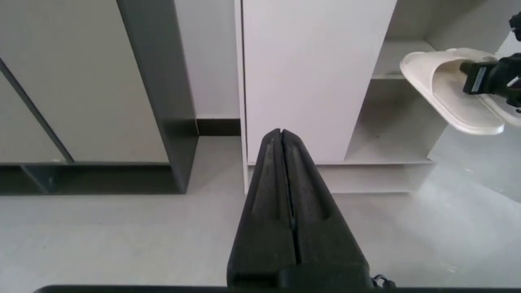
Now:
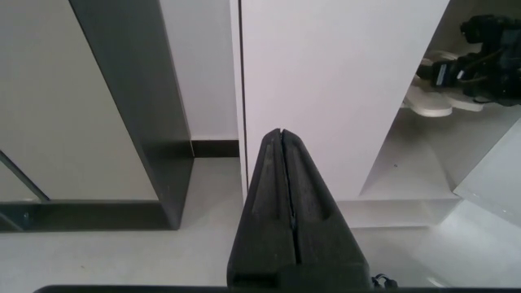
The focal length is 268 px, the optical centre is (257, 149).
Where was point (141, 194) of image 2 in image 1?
[154, 157]
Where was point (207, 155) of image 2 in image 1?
[210, 134]
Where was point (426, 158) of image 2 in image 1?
[405, 130]
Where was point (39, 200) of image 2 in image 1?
[66, 161]
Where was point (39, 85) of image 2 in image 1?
[79, 51]
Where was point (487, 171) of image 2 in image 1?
[452, 134]
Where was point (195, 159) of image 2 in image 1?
[200, 138]
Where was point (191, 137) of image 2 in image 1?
[196, 116]
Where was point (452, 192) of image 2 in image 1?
[426, 157]
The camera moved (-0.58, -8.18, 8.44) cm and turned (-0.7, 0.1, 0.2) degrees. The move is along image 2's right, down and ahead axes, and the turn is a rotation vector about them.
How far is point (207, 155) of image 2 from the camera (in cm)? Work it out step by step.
Same point in image 1: (210, 134)
Lens distortion: small
Without the rotation = (210, 134) rotated by (0.7, -0.1, -0.2) degrees = (209, 131)
Shift in y = 131 - 155 = -24 px
Pixels from centre = 131 - 149 = -18 px
Depth = (focal length × move down - pixels from centre × move ahead) / shift = (268 × (-8.18) - (-18) × 8.44) / (-24) = (-2192.24 - (-151.92)) / (-24) = -2040.32 / (-24) = 85.0 cm
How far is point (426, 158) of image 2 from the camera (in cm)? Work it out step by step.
Same point in image 1: (405, 130)
Lens distortion: small
Without the rotation = (405, 130) rotated by (0.7, -0.1, -0.2) degrees = (404, 126)
Shift in y = 126 - 158 = -32 px
Pixels from centre = 126 - 149 = -23 px
Depth = (focal length × move down - pixels from centre × move ahead) / shift = (268 × (-8.18) - (-23) × 8.44) / (-32) = (-2192.24 - (-194.12)) / (-32) = -1998.12 / (-32) = 62.4 cm
